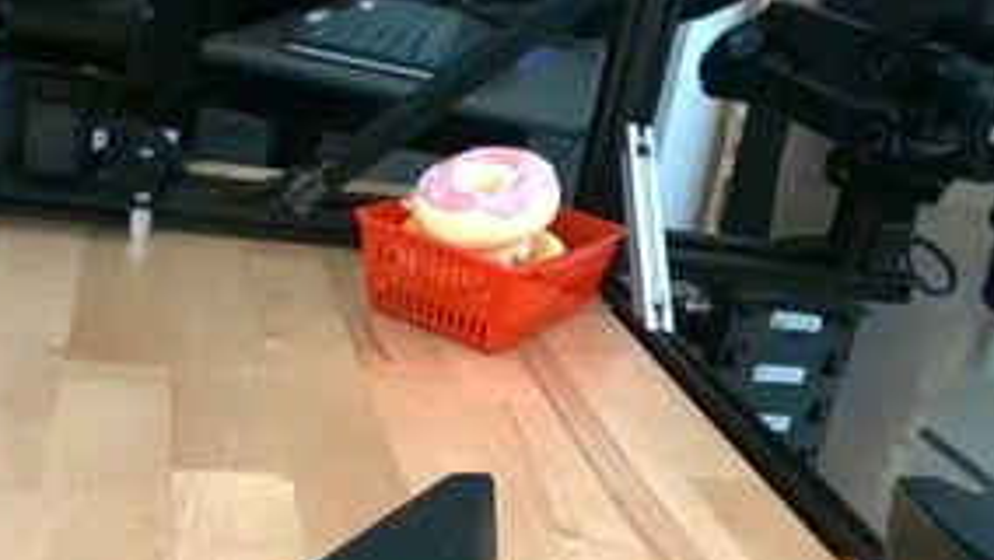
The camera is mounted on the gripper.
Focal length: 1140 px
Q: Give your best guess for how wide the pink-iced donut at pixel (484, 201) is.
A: 8.2 centimetres
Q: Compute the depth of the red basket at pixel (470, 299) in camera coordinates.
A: 63.4 centimetres
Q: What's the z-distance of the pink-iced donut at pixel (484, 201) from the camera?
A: 62.6 centimetres
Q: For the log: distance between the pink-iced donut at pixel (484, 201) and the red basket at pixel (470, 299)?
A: 5.5 centimetres
